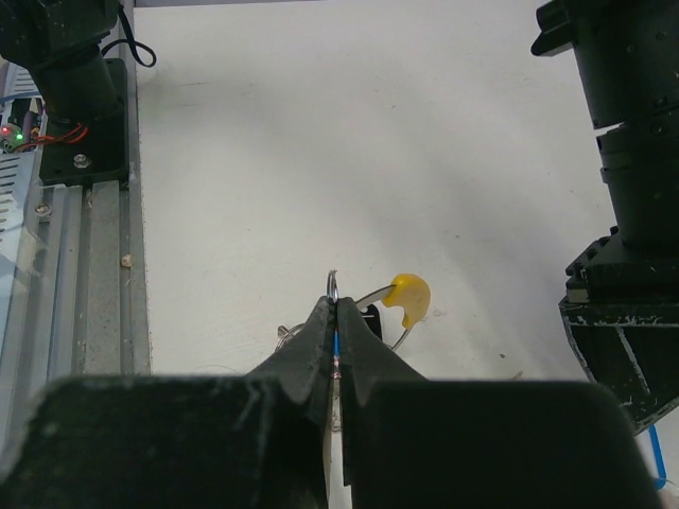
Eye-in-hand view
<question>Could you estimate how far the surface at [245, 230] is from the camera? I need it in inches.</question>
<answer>Close to 13 inches.</answer>
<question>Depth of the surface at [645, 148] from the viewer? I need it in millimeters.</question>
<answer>Roughly 162 millimeters from the viewpoint.</answer>
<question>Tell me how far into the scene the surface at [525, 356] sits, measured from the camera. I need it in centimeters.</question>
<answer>Close to 29 centimeters.</answer>
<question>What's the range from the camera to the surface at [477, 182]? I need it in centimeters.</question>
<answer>40 centimeters from the camera.</answer>
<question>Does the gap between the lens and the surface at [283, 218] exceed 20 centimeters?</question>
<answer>Yes</answer>
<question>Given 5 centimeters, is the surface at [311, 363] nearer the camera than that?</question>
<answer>No</answer>
